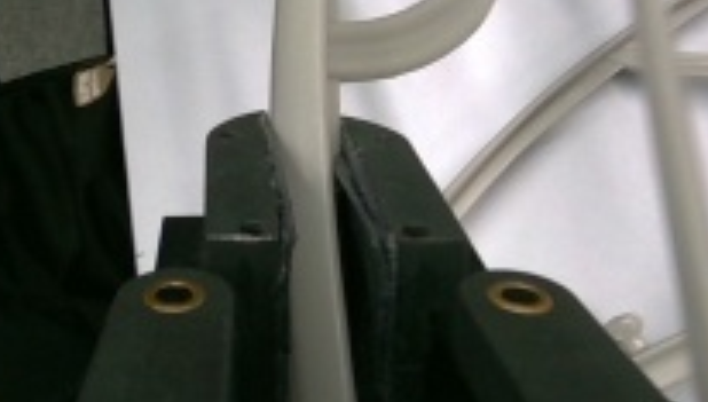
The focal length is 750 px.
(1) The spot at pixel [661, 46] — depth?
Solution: About 0.252 metres
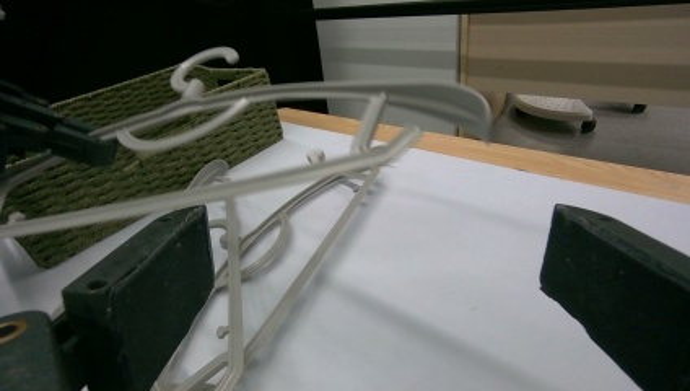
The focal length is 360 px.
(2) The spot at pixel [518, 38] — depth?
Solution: About 1.282 metres
